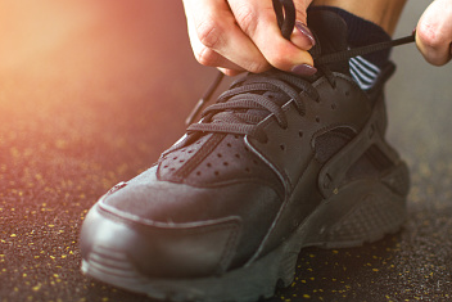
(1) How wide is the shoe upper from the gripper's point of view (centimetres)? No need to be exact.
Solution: 10 centimetres.
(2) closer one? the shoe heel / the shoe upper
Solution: The shoe upper.
